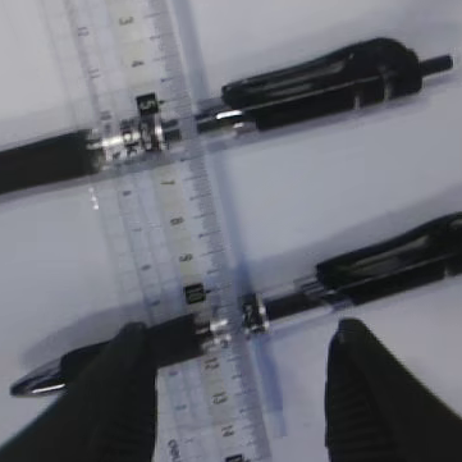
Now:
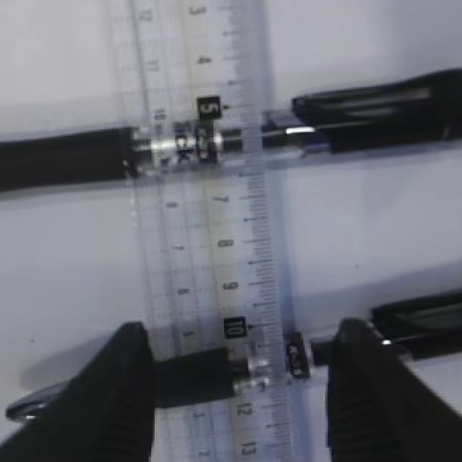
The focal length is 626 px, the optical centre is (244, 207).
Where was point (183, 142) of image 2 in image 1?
[129, 137]
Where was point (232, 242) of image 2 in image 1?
[182, 219]
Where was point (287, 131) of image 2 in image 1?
[217, 116]
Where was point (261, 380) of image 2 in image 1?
[223, 338]
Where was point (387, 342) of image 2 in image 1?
[330, 292]
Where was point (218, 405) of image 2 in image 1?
[188, 363]
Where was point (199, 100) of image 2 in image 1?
[137, 99]
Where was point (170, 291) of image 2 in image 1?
[135, 268]
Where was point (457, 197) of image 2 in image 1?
[379, 158]
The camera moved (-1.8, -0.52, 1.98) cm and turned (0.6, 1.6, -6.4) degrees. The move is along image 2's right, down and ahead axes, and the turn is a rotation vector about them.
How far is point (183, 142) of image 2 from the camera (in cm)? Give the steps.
Match in image 1: (129, 137)
Lens distortion: small
Without the rotation = (129, 137) rotated by (-0.6, -1.6, 6.4) degrees = (119, 130)
Disparity in x = 119 - 183 = -64 px
Pixels from centre = 119 - 244 = -125 px
Depth = (focal length * move right - pixels from centre * move ahead) / disparity = (626 * (-1.8) - (-125) * 1.98) / (-64) = (-1126.8 - (-247.5)) / (-64) = -879.3 / (-64) = 13.7 cm
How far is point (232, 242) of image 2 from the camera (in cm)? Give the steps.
Match in image 1: (182, 219)
Lens distortion: small
Without the rotation = (182, 219) rotated by (-0.6, -1.6, 6.4) degrees = (163, 218)
Disparity in x = 163 - 232 = -69 px
Pixels from centre = 163 - 244 = -81 px
Depth = (focal length * move right - pixels from centre * move ahead) / disparity = (626 * (-1.8) - (-81) * 1.98) / (-69) = (-1126.8 - (-160.38)) / (-69) = -966.42 / (-69) = 14.0 cm
